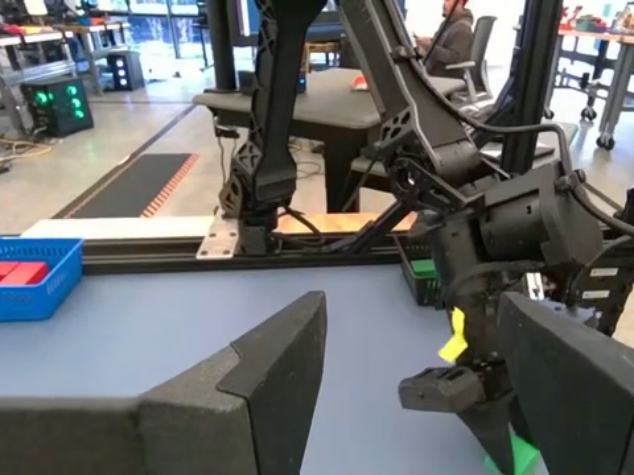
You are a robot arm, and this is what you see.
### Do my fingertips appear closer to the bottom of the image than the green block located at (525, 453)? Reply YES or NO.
NO

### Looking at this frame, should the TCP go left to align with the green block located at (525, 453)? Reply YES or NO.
NO

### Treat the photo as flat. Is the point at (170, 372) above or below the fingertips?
below

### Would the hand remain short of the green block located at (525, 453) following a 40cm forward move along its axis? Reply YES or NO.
NO

